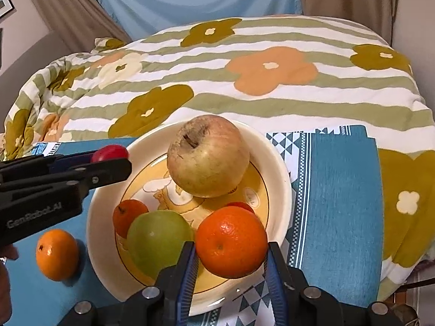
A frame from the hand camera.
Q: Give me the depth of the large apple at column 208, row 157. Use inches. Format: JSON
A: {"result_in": 6.7}
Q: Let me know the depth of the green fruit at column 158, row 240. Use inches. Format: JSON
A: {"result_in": 6.1}
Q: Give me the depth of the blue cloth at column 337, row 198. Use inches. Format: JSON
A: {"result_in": 7.5}
